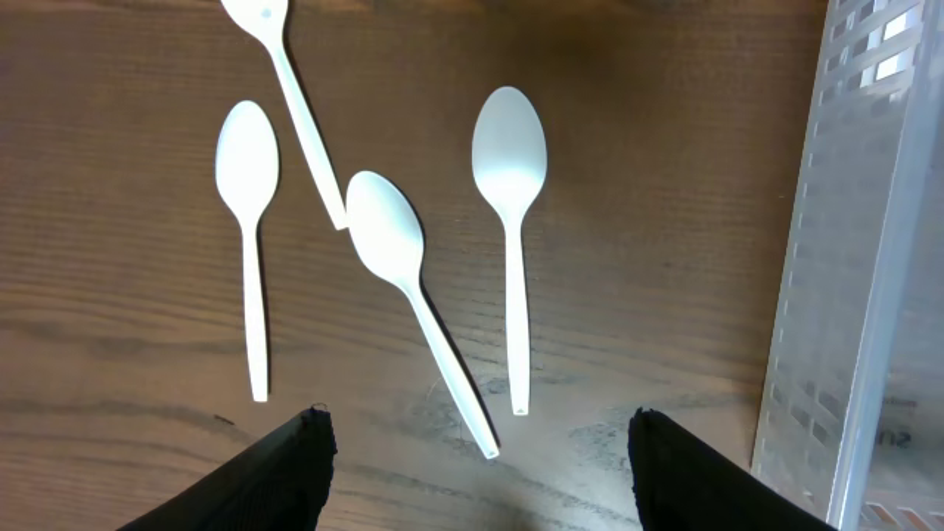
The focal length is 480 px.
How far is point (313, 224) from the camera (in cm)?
26.2
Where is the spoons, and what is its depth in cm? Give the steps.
Position in the image: (508, 221)
Opposite edges: (509, 87), (509, 385)
Span in pixels = 385 - 87 = 298 px
Real span ≈ 15.4 cm
Distance from the camera = focal length × real span / span in pixels = 480 × 15.4 / 298 = 24.8 cm
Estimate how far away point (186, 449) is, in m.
0.291
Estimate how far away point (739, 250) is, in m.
0.233
